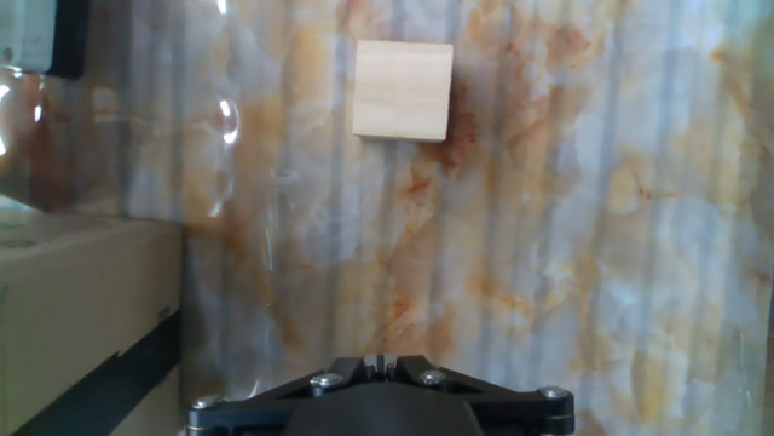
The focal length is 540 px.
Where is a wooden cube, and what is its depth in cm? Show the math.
Pixel: (404, 68)
Edge pixels: (398, 138), (405, 42)
Apparent size = sqrt((405 - 398)^2 + (138 - 42)^2) = 96 px
Actual size: about 5.9 cm
Distance = focal length * actual size / apparent size = 540 * 5.9 / 96 = 33.2 cm
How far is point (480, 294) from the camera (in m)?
0.415
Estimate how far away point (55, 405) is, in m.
0.267
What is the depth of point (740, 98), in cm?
39.7
